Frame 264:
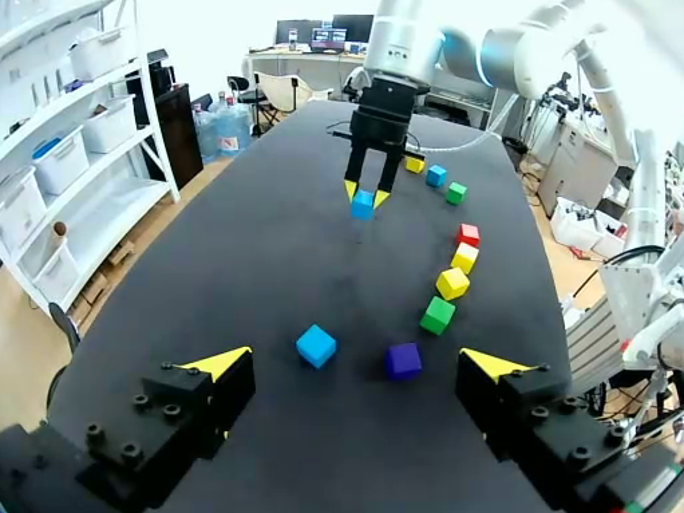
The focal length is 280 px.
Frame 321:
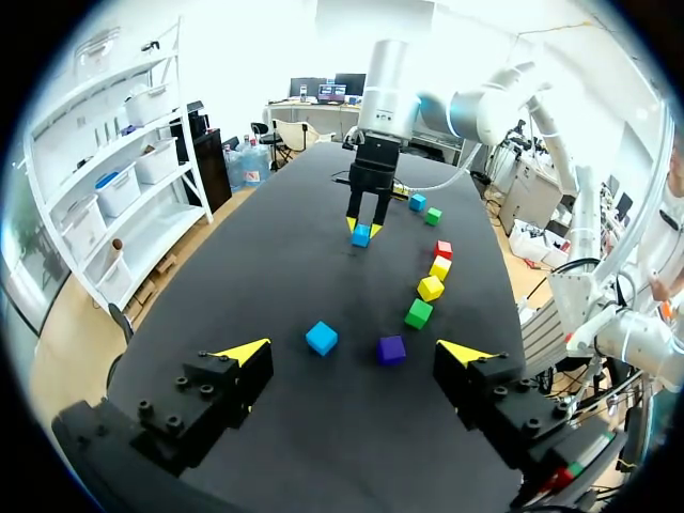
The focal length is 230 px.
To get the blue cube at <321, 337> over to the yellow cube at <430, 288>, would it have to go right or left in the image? right
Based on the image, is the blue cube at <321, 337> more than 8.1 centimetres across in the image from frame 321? no
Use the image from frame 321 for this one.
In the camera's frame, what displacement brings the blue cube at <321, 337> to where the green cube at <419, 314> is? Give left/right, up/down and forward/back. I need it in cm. 13.8 centimetres to the right / 2.1 centimetres up / 3.3 centimetres forward
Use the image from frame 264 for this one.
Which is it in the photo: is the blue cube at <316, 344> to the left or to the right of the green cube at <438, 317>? left
